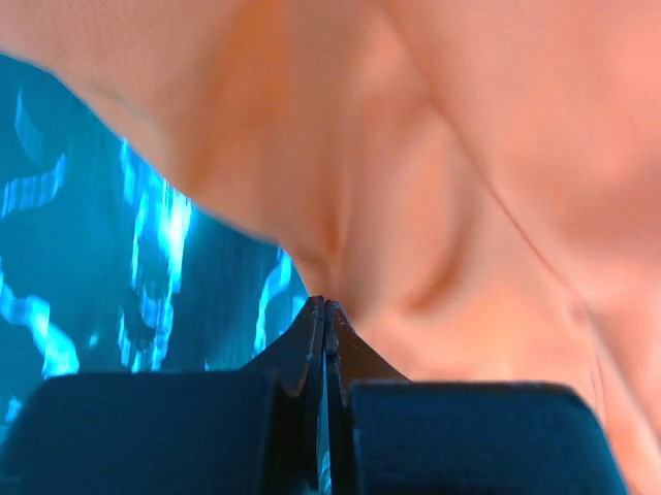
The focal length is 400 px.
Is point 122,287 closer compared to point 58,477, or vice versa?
point 58,477

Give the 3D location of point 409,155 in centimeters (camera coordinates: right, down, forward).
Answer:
(2.8, -3.5, 14.5)

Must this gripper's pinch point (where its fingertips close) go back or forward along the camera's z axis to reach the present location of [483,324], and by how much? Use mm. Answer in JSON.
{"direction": "forward", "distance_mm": 35}

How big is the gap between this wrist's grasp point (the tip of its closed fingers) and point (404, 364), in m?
0.059

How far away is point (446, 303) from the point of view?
17.5cm

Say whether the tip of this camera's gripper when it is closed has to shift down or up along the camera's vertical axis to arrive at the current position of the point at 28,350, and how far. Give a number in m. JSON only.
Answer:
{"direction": "down", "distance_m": 0.025}

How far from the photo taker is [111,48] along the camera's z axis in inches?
4.35

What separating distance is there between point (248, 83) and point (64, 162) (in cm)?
6.6

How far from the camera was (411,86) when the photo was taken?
0.137 metres

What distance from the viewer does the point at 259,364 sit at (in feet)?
0.284

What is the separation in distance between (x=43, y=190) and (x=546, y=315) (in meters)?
0.216

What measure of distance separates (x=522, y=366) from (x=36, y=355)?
9.09 inches

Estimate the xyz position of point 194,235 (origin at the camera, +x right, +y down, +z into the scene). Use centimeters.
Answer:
(-5.3, -0.6, 15.4)

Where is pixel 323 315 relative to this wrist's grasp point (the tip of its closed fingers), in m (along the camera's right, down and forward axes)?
(-0.001, 0.001, -0.021)

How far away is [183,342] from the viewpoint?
0.185m

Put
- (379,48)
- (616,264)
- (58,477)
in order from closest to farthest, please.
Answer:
(58,477) < (379,48) < (616,264)

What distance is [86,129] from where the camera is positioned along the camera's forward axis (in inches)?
4.97

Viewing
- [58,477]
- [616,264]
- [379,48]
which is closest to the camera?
[58,477]

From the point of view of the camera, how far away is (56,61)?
0.110 meters

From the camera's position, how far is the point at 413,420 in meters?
0.033

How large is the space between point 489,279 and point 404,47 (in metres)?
0.100

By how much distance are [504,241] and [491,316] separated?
0.120 ft

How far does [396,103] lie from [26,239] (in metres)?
0.142

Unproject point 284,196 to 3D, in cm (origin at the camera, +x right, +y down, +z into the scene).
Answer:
(-1.7, -2.0, 14.8)

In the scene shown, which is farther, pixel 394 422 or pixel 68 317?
pixel 68 317

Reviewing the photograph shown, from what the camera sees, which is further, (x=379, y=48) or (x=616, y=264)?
(x=616, y=264)

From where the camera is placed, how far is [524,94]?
0.459ft
